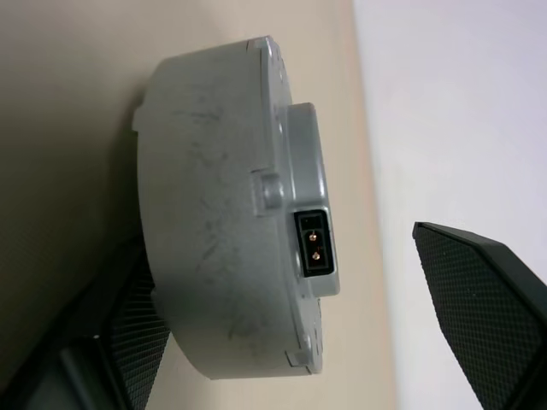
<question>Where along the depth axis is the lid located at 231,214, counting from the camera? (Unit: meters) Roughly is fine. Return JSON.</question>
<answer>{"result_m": 0.07}</answer>
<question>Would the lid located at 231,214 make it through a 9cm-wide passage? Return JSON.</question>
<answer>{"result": true}</answer>
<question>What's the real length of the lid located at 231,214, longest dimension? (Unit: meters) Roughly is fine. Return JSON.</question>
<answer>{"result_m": 0.08}</answer>
